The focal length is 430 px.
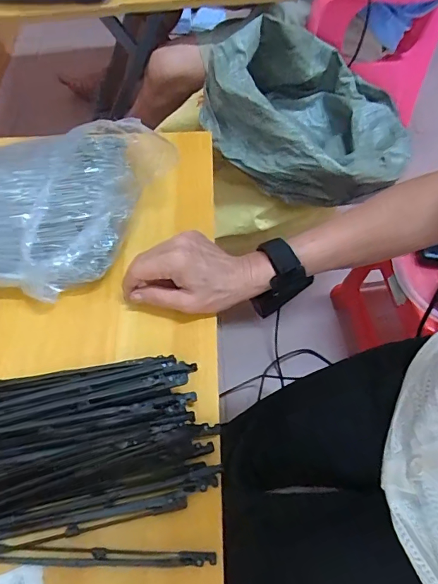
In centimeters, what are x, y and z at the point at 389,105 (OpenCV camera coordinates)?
(29.4, -32.2, 74.7)

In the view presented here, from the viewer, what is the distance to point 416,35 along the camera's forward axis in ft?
2.99

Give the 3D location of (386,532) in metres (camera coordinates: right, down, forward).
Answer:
(0.171, 0.246, 0.441)

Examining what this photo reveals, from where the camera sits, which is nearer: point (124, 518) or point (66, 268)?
point (124, 518)

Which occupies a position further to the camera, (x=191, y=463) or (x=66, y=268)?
(x=66, y=268)

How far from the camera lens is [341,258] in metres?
0.41

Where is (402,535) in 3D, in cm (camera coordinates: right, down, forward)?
(16.9, 22.4, 39.6)

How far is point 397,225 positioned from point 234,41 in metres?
0.39

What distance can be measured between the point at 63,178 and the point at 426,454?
0.44 m

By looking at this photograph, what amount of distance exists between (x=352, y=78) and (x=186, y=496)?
0.74m

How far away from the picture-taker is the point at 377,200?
1.348 ft

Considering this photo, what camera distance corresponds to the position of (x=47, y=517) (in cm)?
32.9

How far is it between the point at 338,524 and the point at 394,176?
0.47 m

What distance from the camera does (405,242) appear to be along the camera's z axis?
15.84 inches

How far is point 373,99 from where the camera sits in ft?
2.56

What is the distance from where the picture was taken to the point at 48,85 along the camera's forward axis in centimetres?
144.4

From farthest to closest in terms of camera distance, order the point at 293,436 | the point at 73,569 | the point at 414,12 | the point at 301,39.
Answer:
the point at 414,12 > the point at 301,39 > the point at 293,436 > the point at 73,569

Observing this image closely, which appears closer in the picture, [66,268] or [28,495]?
[28,495]

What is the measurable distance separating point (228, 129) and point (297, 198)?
0.473ft

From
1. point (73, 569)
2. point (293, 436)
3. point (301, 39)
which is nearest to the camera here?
point (73, 569)

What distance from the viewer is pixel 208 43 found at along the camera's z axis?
770 mm

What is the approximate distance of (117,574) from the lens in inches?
12.54

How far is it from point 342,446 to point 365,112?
55.7 cm
